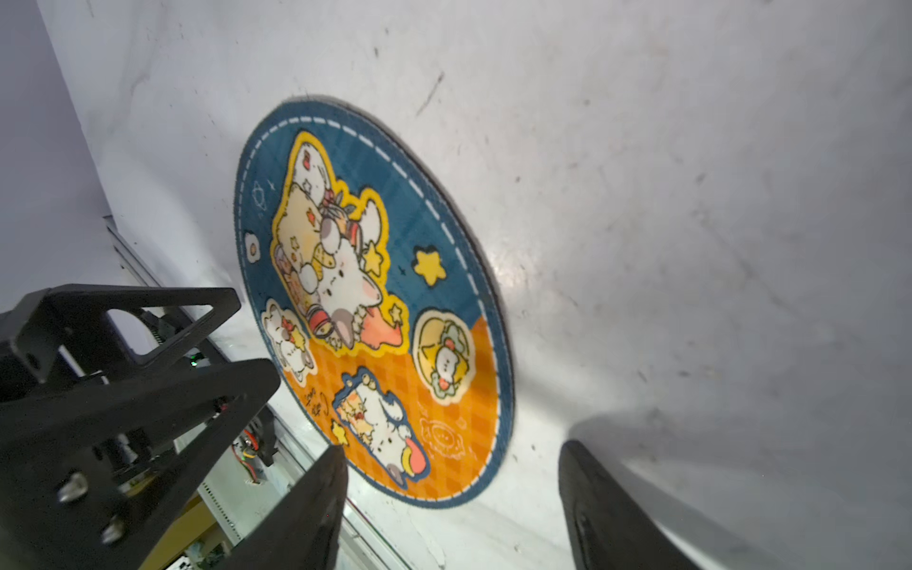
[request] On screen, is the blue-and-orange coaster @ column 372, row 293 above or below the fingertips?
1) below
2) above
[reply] 2
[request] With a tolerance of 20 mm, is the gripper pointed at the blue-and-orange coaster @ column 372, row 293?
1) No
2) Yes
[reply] 1
